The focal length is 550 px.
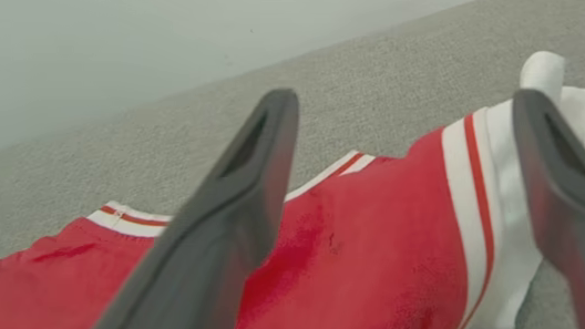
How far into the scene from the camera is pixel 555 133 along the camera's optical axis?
0.285 feet

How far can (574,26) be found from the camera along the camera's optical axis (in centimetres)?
30.7

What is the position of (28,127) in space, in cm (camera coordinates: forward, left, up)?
(66.5, 29.2, 4.5)

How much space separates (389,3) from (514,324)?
427mm

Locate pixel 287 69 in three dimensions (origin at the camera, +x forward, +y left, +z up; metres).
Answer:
(0.411, 0.004, 0.072)

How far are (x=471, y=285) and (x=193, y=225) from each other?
12.0cm

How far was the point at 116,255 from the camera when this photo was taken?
292mm

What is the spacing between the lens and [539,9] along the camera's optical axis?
34.0 cm

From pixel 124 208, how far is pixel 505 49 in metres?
0.241

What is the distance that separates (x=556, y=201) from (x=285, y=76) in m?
0.331

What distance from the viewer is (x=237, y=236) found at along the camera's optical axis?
0.083 meters

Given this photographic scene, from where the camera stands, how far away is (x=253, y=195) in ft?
0.283

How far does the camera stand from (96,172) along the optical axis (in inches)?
15.08

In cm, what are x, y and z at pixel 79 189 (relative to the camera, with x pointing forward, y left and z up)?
(37.2, 13.1, -1.4)

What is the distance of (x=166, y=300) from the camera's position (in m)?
0.073

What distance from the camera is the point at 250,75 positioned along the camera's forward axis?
427 millimetres
